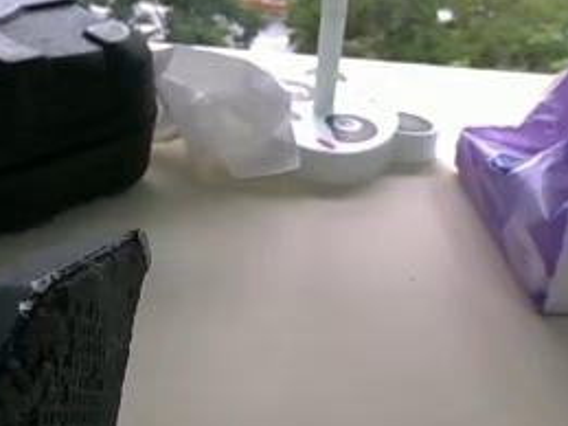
Query: Estimate the distance between the camera and pixel (279, 108).
Result: Approximately 16.1 inches
Query: Of the two, pixel (362, 137) and pixel (472, 288), which is closest to the camera?
Result: Pixel (472, 288)
Query: How far apart, point to point, are pixel (498, 277) and pixel (279, 108)?
Result: Approximately 5.2 inches
Query: Camera distance of pixel (498, 277)?
Result: Approximately 16.1 inches
Query: Estimate the real-world distance between pixel (314, 200) and pixel (472, 288).
Result: Approximately 3.9 inches
